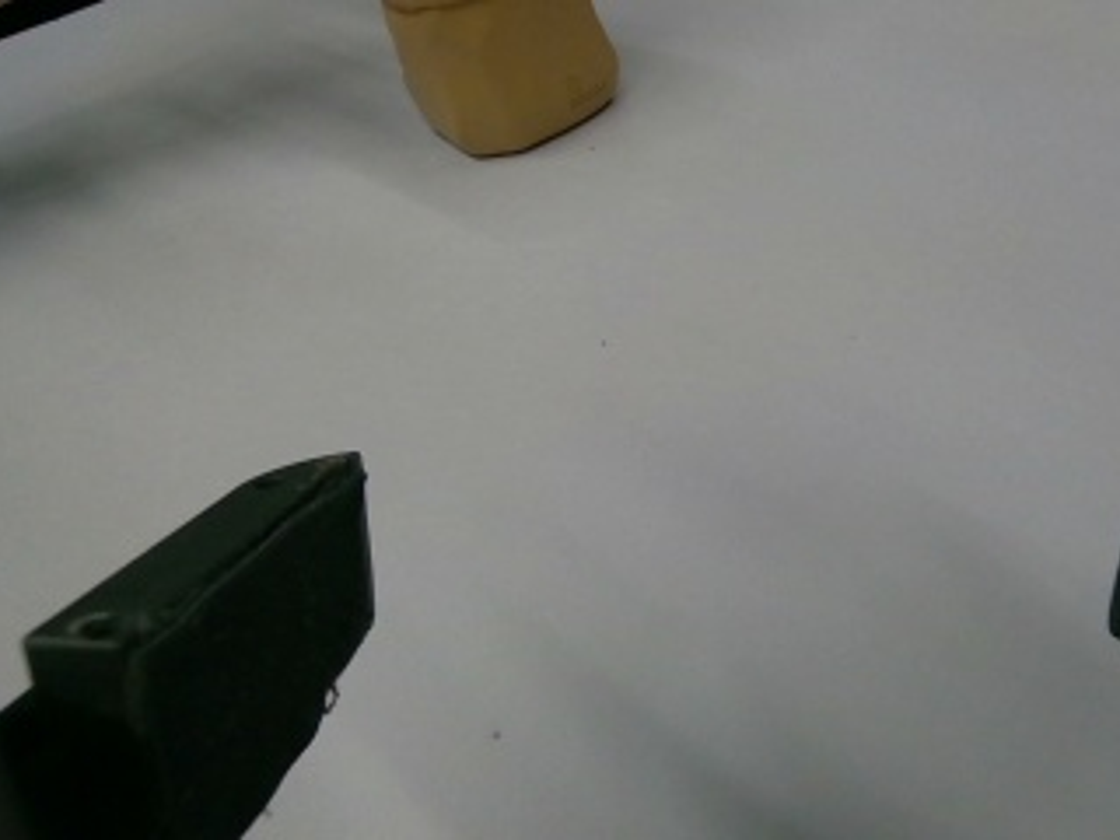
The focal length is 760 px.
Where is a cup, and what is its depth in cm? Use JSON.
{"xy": [502, 61], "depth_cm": 27.4}
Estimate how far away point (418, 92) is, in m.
0.293
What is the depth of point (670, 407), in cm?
20.0
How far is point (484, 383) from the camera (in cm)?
21.7
